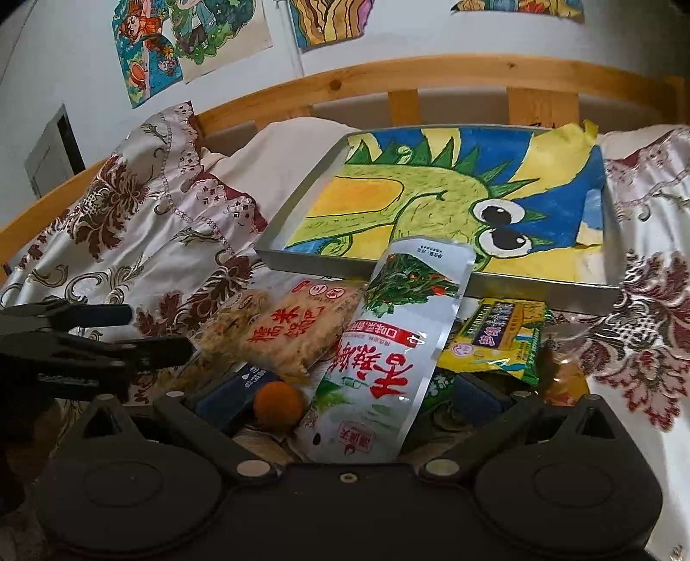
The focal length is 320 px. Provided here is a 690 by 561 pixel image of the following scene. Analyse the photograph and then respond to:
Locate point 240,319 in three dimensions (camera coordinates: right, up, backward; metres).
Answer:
(-0.091, -0.018, -0.259)

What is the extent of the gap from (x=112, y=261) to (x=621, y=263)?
1.942 feet

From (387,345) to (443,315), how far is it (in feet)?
0.116

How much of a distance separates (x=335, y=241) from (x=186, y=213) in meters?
0.229

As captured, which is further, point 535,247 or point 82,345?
point 535,247

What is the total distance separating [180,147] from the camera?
1.601 ft

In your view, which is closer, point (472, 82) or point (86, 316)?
point (86, 316)

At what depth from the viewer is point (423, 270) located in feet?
0.648

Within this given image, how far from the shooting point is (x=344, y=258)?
280 millimetres

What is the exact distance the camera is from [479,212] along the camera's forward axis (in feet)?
0.993

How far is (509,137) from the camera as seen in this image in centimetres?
33.7

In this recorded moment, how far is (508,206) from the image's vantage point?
0.963 feet

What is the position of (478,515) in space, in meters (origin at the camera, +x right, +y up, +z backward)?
(0.022, -0.037, -0.042)

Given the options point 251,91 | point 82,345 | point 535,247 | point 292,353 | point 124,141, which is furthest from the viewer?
point 251,91

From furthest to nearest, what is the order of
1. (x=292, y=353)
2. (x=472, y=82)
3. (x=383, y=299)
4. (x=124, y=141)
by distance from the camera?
(x=124, y=141) → (x=472, y=82) → (x=292, y=353) → (x=383, y=299)

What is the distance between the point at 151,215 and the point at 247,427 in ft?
1.295

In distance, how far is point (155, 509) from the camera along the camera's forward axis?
38 mm

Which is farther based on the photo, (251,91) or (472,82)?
(251,91)

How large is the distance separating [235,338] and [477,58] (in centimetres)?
48.3

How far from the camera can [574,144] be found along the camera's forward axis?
0.282 meters

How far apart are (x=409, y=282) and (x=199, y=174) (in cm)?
45.1

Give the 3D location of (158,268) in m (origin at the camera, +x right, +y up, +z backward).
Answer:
(-0.223, 0.035, -0.329)

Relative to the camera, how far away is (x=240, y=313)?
0.856ft
